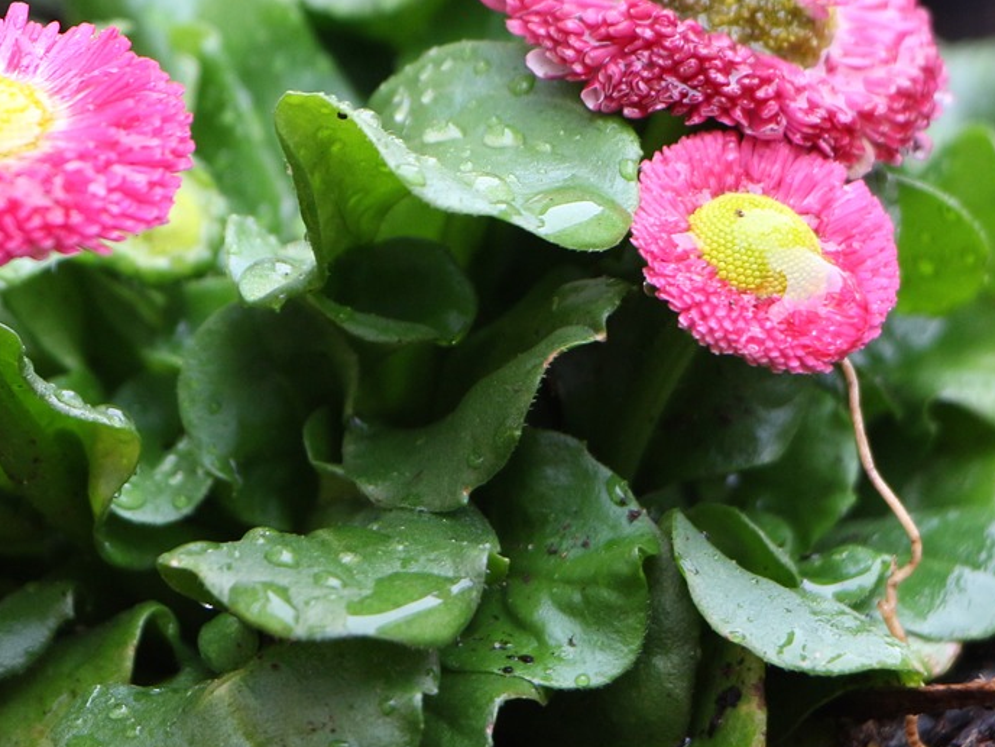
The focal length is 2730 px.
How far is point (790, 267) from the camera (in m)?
0.240
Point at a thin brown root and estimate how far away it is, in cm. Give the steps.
Position in the image: (891, 503)
Endpoints: (851, 358), (906, 643)
Span in pixels = √((906 - 851)² + (643 - 358)²) = 290 px
Physical span ≈ 2.8 cm
Distance = focal length × physical span / span in pixels = 2730 × 2.8 / 290 = 26.4 cm
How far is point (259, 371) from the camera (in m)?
0.270
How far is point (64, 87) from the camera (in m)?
0.236
